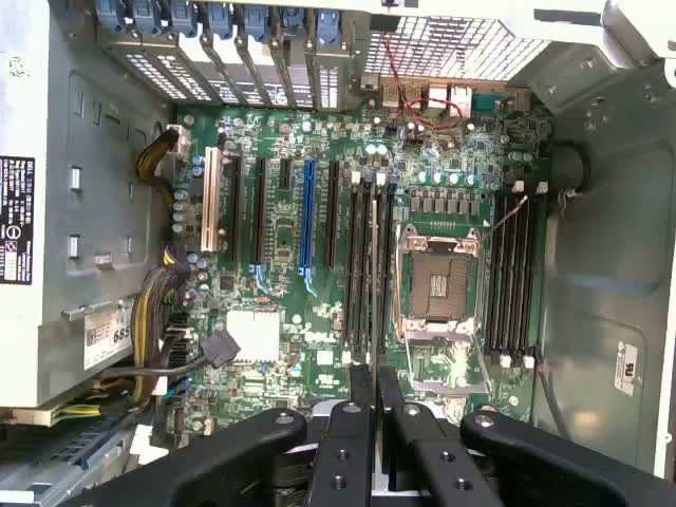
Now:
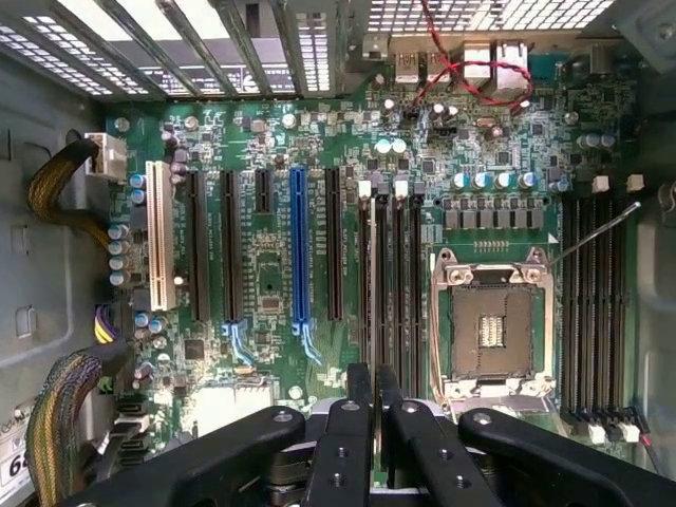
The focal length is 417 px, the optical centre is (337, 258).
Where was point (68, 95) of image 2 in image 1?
[158, 98]
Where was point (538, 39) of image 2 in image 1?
[479, 85]
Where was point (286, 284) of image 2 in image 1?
[296, 241]
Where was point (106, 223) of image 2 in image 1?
[172, 188]
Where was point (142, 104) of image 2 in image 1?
[204, 106]
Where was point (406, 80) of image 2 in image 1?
[389, 105]
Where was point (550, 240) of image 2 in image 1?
[485, 224]
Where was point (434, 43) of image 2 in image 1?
[409, 82]
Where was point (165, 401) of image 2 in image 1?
[203, 318]
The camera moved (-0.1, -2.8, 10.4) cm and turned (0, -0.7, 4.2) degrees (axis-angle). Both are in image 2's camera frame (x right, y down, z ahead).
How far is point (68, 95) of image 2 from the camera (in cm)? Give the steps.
In image 1: (158, 98)
Lens distortion: small
Corrected for the turn = (158, 98) rotated by (0, 0.7, -4.2) degrees = (153, 112)
Parallax in x = 153 − 68 = 85 px
Pixels from centre = 153 − 337 = -184 px
Depth = (focal length × move right − pixels from centre × move ahead) ÷ parallax = (417 × (-0.1) − (-184) × 10.4) ÷ 85 = (-41.7 − (-1913.6)) ÷ 85 = 1871.9 ÷ 85 = 22.0 cm
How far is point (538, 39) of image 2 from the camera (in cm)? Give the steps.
In image 1: (479, 85)
Lens distortion: small
Corrected for the turn = (479, 85) rotated by (0, 0.7, -4.2) degrees = (472, 74)
Parallax in x = 472 − 538 = -66 px
Pixels from centre = 472 − 337 = 135 px
Depth = (focal length × move right − pixels from centre × move ahead) ÷ parallax = (417 × (-0.1) − 135 × 10.4) ÷ (-66) = (-41.7 − 1404) ÷ (-66) = -1445.7 ÷ (-66) = 21.9 cm
